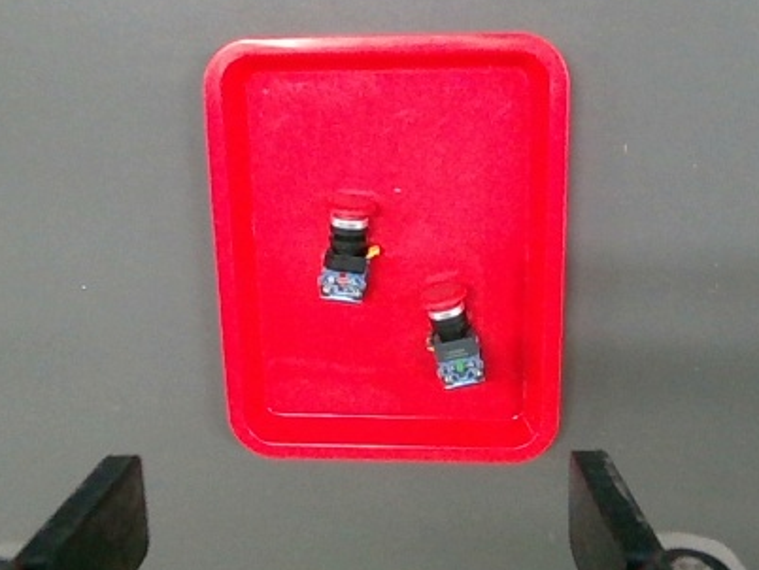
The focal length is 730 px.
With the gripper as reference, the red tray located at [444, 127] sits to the right.
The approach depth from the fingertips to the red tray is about 404 millimeters.
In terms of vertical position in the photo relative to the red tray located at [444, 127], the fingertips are further down.
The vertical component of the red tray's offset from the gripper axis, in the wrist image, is 102 millimeters up.
